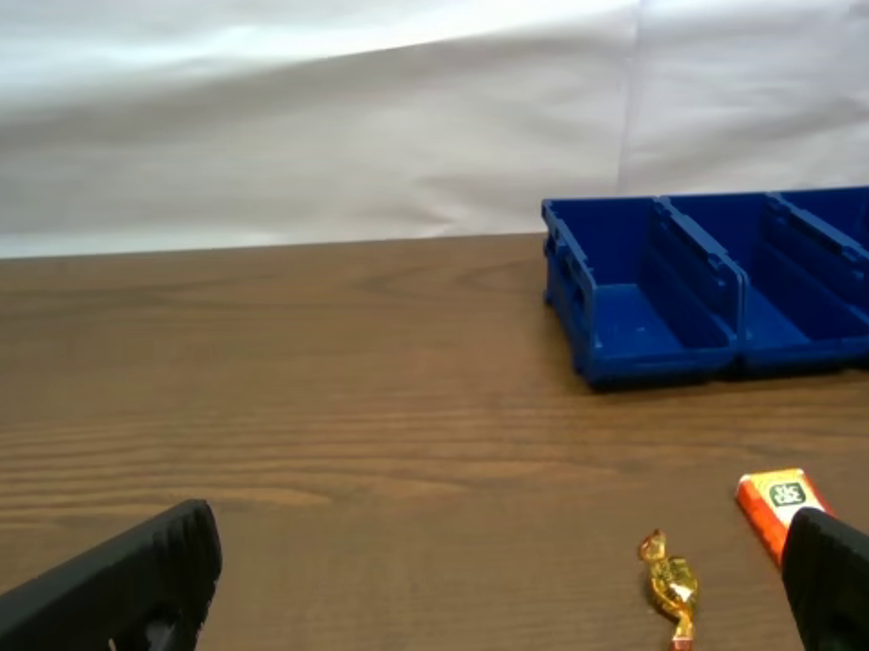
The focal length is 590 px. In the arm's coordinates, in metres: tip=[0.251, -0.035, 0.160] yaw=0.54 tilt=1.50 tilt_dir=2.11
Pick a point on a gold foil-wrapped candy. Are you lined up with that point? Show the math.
Gold foil-wrapped candy: pixel (672, 577)
Spot straight below the gripper: below the image
Gap right in the image: about 0.077 m
Gap up in the image: about 0.108 m
Image right, in the arm's axes = (cos(yaw), sin(yaw)) = (cos(0.54), sin(0.54)) = (0.858, 0.514)
Image up, in the arm's axes = (-sin(yaw), cos(yaw)) = (-0.514, 0.858)
Move = gap right * image right + gap up * image up = 0.077 * (0.858, 0.514) + 0.108 * (-0.514, 0.858) = (0.011, 0.132) m
Target = tip + move = (0.251, -0.035) + (0.011, 0.132) = (0.262, 0.097) m
Distance to move = sqrt(0.011^2 + 0.132^2) = 0.132 m
Lined up (within 0.02 m)? 0.132 >= 0.02, so no
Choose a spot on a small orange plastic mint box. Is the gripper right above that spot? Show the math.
Small orange plastic mint box: pixel (777, 490)
Spot straight below the gripper: below the image
Gap right in the image: about 0.140 m
Gap up in the image: about 0.160 m
Image right, in the arm's axes = (cos(yaw), sin(yaw)) = (cos(0.54), sin(0.54)) = (0.858, 0.514)
Image up, in the arm's axes = (-sin(yaw), cos(yaw)) = (-0.514, 0.858)
Move = gap right * image right + gap up * image up = 0.140 * (0.858, 0.514) + 0.160 * (-0.514, 0.858) = (0.038, 0.209) m
Target = tip + move = (0.251, -0.035) + (0.038, 0.209) = (0.289, 0.174) m
Distance to move = sqrt(0.038^2 + 0.209^2) = 0.212 m
Lined up (within 0.02 m)? 0.212 >= 0.02, so no
